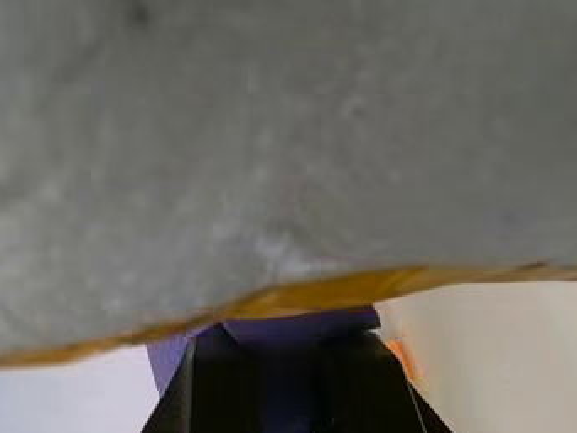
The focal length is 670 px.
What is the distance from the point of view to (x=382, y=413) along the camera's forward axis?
7.1 centimetres

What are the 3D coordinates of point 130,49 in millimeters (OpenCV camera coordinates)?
(-12, -13, 52)

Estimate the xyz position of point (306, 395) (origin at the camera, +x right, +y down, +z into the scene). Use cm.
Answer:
(0.2, 2.3, 8.4)

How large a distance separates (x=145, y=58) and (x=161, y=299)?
21 millimetres

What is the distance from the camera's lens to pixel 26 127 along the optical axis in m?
0.051

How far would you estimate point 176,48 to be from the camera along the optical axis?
5.3 centimetres

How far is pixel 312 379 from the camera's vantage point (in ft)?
0.272

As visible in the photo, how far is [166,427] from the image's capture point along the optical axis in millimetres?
68

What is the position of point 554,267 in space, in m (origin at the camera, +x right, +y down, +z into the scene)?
(0.026, 0.005, 0.068)

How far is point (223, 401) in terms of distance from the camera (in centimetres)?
7.0

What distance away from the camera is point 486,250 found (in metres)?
0.064

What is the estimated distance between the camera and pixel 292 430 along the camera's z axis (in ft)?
0.279

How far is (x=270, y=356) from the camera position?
0.081 metres

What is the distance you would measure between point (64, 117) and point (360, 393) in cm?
4.4
